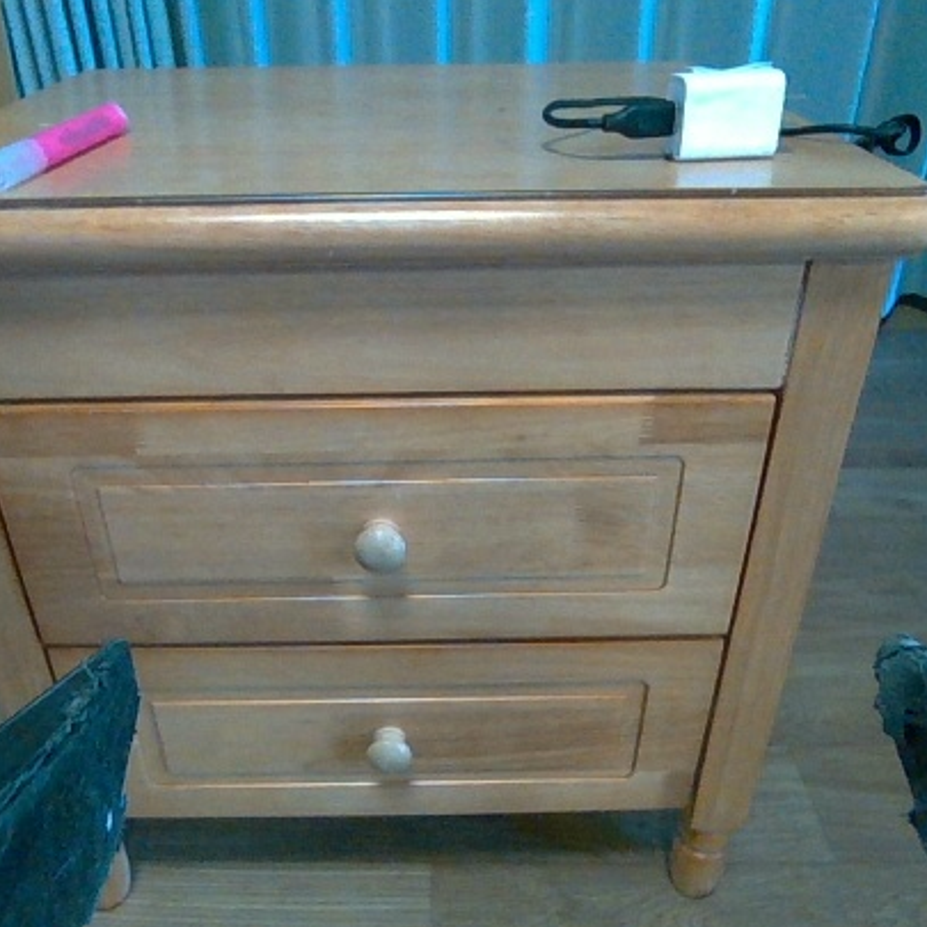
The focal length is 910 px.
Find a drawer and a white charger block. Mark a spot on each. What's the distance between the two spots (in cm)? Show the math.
Drawer: pixel (573, 516), depth ≈ 44.8 cm
White charger block: pixel (731, 111), depth ≈ 40.6 cm
Offset across the image ≈ 19.5 cm
Depth offset = 44.8 − 40.6 = 4.2 cm
Total distance = √(offset across the image² + depth offset²) = √(19.5² + 4.2²) = 19.9 cm
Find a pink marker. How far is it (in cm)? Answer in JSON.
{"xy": [3, 168], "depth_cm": 37.2}
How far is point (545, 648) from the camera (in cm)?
49.8
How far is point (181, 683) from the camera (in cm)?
50.9
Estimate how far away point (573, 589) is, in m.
0.474
